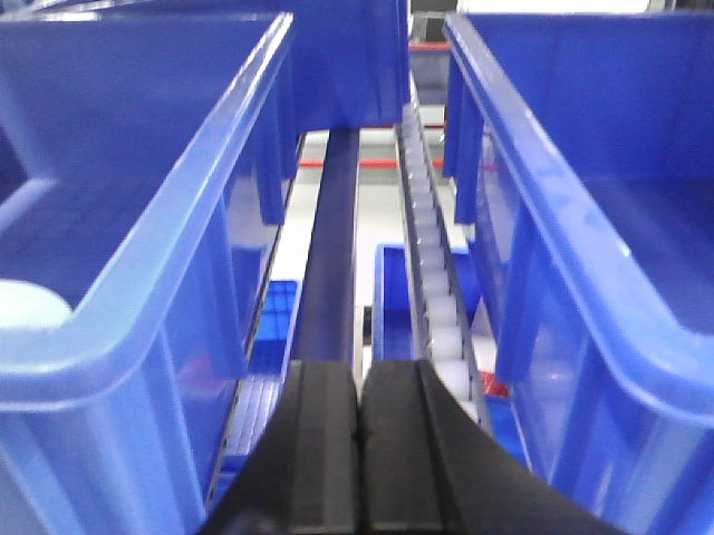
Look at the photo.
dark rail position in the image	[336, 246]
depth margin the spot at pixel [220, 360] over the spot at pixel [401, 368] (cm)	20
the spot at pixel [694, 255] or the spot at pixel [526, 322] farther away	spot at pixel [694, 255]
